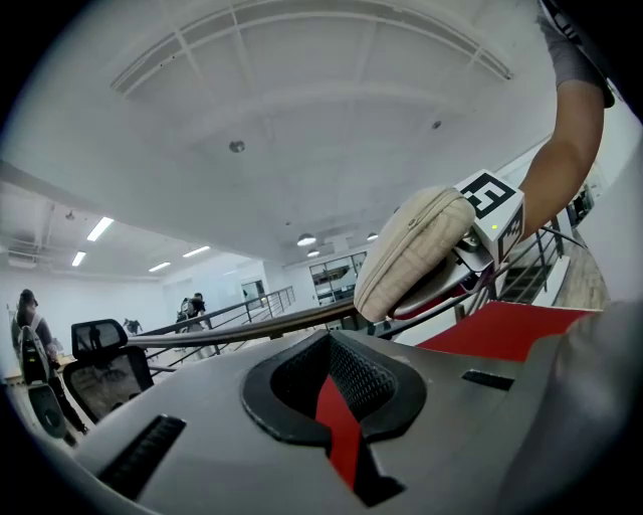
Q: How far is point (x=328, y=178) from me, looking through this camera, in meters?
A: 4.413 meters
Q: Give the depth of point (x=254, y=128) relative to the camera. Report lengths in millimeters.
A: 2138 millimeters
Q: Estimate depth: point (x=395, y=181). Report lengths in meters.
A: 5.301 meters
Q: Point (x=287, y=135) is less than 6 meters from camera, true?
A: yep
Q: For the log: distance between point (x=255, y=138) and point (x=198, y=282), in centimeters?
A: 623.0 centimeters
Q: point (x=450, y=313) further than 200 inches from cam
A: nope
